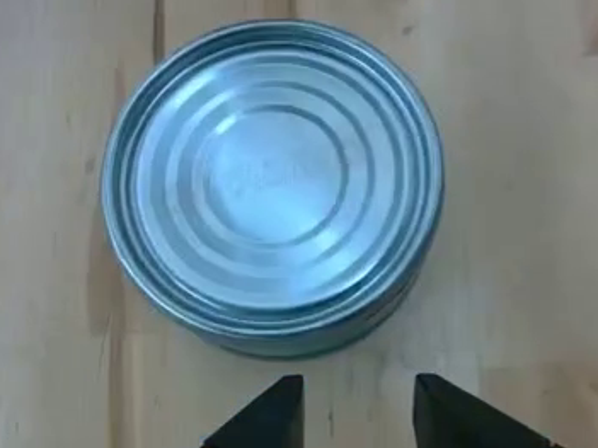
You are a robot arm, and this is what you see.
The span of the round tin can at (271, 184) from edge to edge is 8.1cm.
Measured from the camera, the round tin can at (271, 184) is 13.1cm away.
